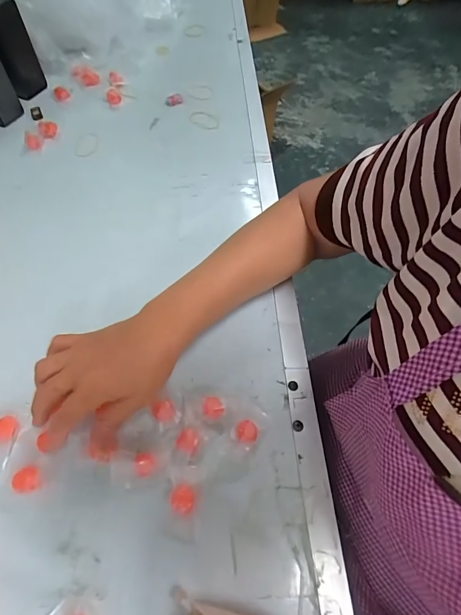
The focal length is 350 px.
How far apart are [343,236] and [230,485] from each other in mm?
240

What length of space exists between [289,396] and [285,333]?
71mm

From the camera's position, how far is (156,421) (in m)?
0.33

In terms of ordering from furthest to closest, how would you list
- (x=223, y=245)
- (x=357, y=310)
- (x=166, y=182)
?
(x=357, y=310)
(x=166, y=182)
(x=223, y=245)

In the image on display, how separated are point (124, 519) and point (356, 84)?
2431 mm

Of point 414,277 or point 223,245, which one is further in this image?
point 223,245

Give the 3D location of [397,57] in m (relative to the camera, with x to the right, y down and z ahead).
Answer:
(0.984, -1.484, 2.199)

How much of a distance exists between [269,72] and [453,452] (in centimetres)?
275.6

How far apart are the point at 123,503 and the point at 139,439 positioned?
0.05 metres

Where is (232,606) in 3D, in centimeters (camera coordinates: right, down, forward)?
(0.1, 22.7, 26.1)

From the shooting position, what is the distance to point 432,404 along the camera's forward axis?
0.21m

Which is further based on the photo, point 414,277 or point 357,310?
point 357,310

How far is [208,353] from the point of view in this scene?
36.9cm

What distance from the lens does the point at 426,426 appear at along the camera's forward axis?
21.5cm

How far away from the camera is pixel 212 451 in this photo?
310 millimetres

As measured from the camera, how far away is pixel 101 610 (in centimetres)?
25.6

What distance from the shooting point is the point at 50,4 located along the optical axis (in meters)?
0.57

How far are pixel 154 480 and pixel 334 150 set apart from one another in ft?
5.74

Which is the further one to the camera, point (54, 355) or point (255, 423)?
point (255, 423)

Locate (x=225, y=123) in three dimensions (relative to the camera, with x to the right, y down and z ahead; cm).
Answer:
(-1.0, -31.7, 61.5)

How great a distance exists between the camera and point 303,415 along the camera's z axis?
1.112 ft

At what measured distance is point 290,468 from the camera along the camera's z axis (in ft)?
1.03

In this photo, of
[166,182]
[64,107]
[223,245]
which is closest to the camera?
[223,245]
